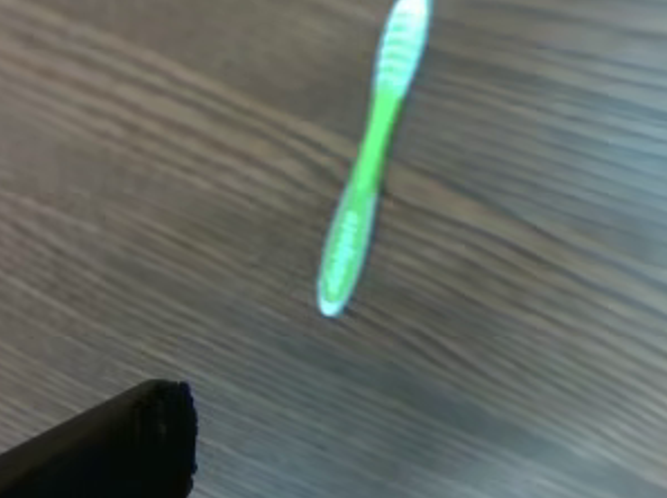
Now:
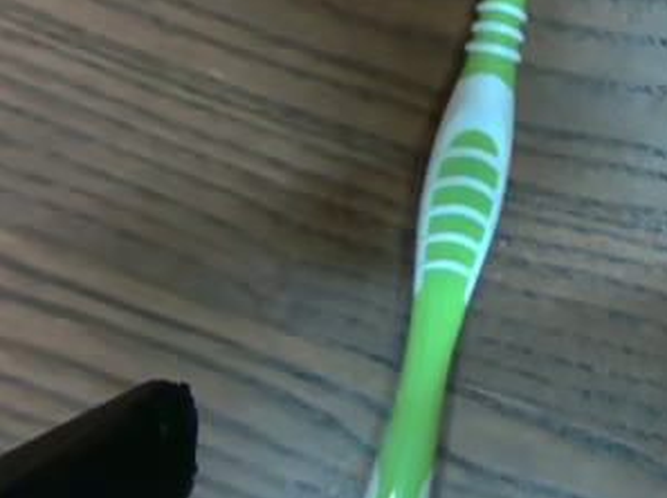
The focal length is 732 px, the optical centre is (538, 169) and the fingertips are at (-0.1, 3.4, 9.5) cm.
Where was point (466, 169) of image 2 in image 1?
[401, 28]
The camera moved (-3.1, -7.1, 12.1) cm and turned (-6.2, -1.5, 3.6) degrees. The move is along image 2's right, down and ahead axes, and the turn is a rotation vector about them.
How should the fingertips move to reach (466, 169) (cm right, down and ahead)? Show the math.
Same point in image 1: (401, 28)
Lens distortion: small
Corrected for the turn = (401, 28) rotated by (6.2, 1.5, -3.6) degrees = (406, -47)
Parallax in y = -47 - 169 = -216 px
Pixels from centre = -47 - 169 = -216 px
Depth = (focal length * move down - pixels from centre * move ahead) / parallax = (732 * (-7.1) - (-216) * 12.1) / (-216) = (-5197.2 - (-2613.6)) / (-216) = -2583.6 / (-216) = 12.0 cm
Right of the camera = (x - centre x) * depth / focal length = (466 - 538) * 12.0 / 732 = -1.2 cm
Down from the camera = (y - centre y) * depth / focal length = (169 - 169) * 12.0 / 732 = 0.0 cm
Offset = (right, down, depth) - fingertips = (-1.2, 0.0, 12.0) - (-0.1, 3.4, 9.5) = (-1.1, -3.4, 2.5) cm
Between the fingers? no
